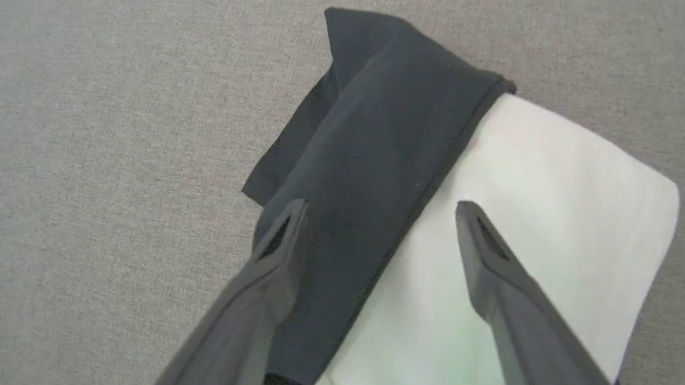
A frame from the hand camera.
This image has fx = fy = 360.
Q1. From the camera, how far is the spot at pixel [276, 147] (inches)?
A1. 9 in

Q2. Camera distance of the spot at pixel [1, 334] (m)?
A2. 0.27 m

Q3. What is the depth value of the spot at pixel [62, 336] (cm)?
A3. 26 cm

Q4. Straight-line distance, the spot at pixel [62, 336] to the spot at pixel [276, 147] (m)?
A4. 0.19 m

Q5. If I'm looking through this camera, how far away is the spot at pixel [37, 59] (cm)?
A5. 31 cm

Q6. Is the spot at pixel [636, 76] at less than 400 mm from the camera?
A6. yes

